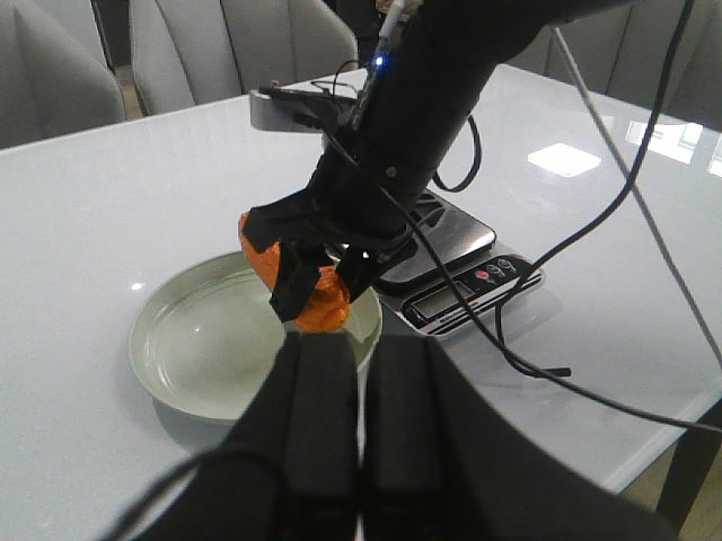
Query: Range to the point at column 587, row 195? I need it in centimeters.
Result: Around 66.4 centimetres.
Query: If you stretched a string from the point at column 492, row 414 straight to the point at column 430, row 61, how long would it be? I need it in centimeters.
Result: Around 24.6 centimetres.
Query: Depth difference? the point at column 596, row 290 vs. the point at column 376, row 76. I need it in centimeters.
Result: Around 20.6 centimetres.
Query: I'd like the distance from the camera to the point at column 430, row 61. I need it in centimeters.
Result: Around 29.4 centimetres.
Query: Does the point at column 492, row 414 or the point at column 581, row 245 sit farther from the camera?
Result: The point at column 581, row 245.
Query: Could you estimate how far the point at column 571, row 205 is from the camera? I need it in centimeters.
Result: Around 64.5 centimetres.
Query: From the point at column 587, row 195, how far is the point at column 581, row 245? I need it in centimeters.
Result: Around 10.9 centimetres.
